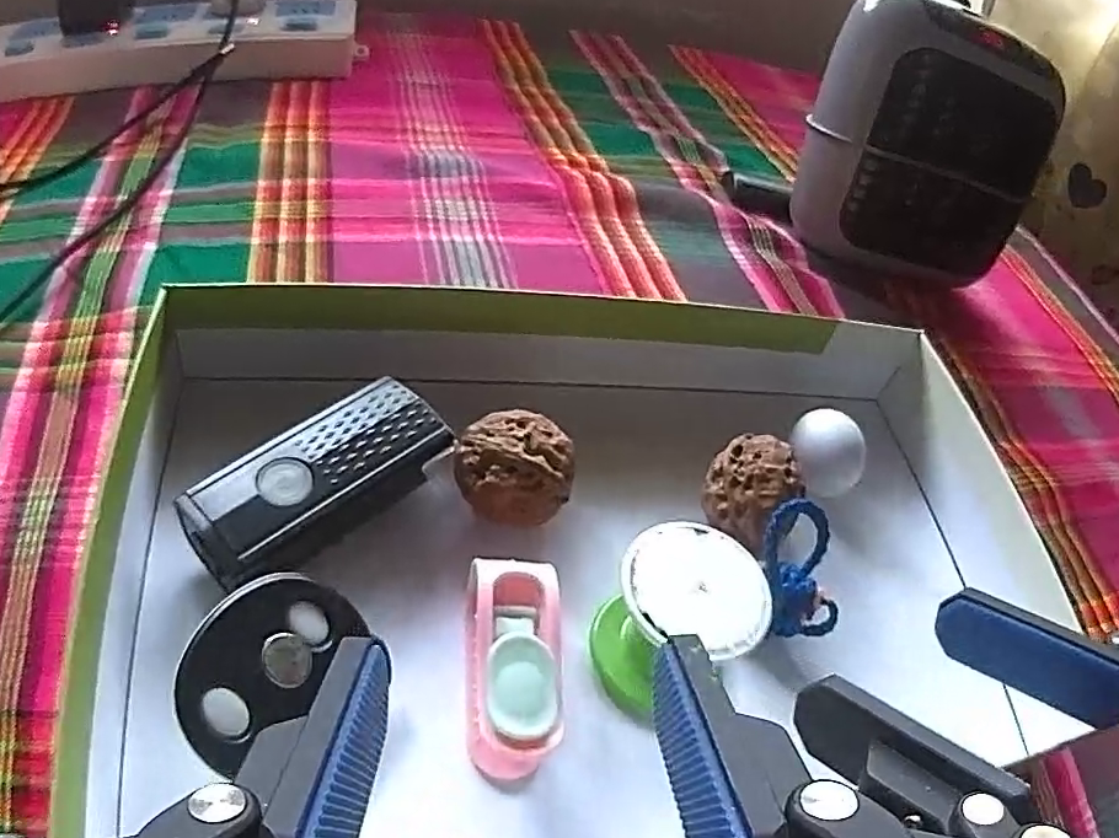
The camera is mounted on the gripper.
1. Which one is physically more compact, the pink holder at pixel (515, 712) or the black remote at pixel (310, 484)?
The pink holder
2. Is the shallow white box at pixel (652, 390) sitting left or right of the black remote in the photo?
Right
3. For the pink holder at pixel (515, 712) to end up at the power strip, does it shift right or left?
Left
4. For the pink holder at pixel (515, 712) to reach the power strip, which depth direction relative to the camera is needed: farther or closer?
Farther
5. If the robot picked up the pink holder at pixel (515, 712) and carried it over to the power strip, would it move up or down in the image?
Up
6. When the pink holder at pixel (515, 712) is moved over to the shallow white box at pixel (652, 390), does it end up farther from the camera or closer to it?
Farther
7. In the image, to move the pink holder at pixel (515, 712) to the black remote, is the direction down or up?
Up
